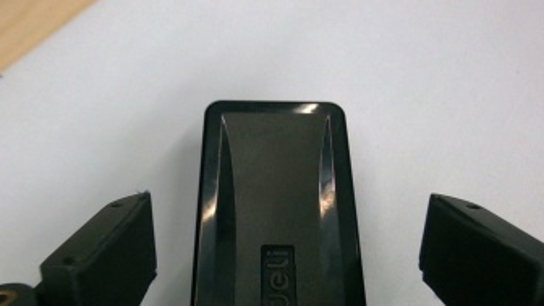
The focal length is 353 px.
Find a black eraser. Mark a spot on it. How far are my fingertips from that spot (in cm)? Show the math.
Where the fingertips would meet: pixel (287, 214), depth ~ 11.4 cm
Black eraser: pixel (279, 256), depth ~ 10.3 cm
Ahead = object depth - fingertip depth = 10.3 - 11.4 = -1.1 cm
Right of the fingertips ~ -0.3 cm
Down from the fingertips ~ 1.2 cm
Straight-line distance = sqrt(ahead**2 + right**2 + down**2) = sqrt((-1.1)**2 + (-0.3)**2 + 1.2**2) = 1.7 cm
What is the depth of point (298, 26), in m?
0.180
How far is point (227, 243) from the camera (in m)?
0.104
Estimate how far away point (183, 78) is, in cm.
16.6
